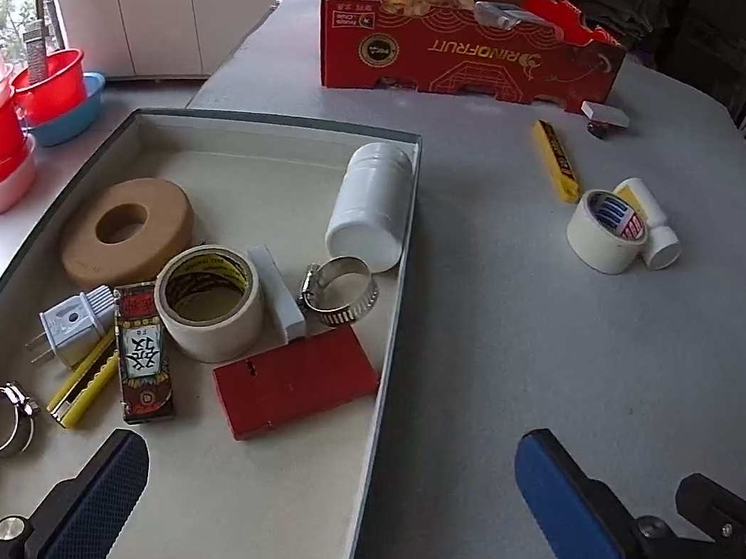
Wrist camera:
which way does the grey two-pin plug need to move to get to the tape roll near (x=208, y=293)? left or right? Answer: Right.
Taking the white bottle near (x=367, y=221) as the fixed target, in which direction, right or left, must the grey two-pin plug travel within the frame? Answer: Right.
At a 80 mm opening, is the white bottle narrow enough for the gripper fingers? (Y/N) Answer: Y.
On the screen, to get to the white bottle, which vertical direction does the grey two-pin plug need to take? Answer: Up.
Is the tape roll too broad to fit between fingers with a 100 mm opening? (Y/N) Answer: N.
